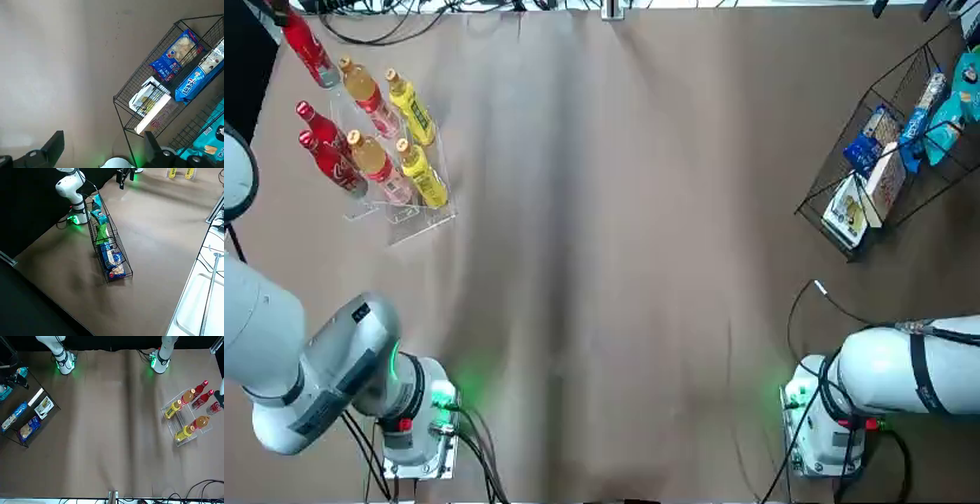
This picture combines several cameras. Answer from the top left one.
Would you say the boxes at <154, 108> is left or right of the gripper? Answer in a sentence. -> For the boxes at <154, 108>, it's right.
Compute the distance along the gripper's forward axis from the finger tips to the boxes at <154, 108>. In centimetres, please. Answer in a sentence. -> It's 25.5 cm.
